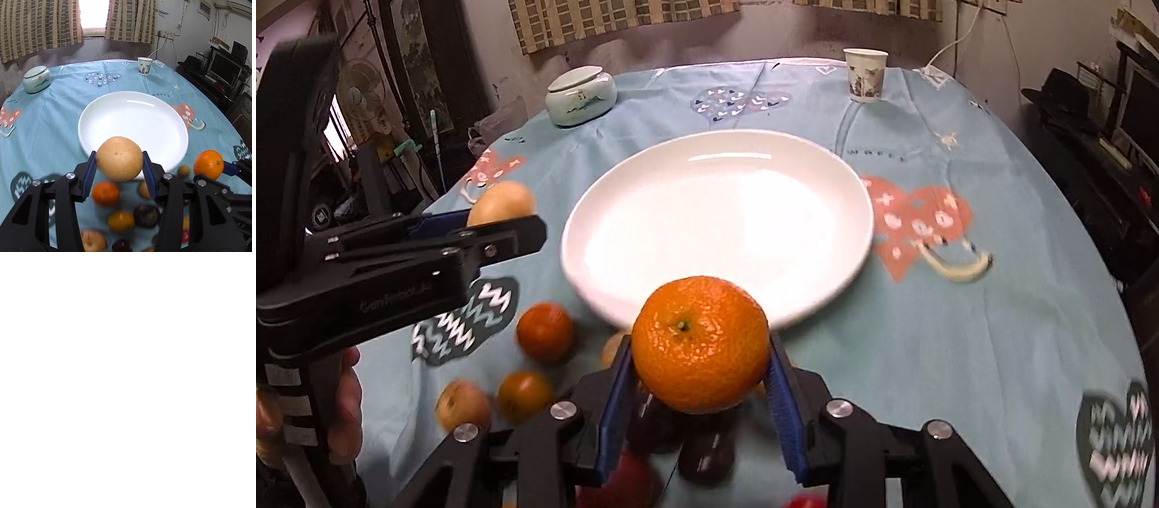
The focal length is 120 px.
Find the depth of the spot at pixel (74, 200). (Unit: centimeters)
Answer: 6.3
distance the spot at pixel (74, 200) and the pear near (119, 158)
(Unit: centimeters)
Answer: 5.0
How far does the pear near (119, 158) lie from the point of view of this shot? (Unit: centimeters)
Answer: 9.7
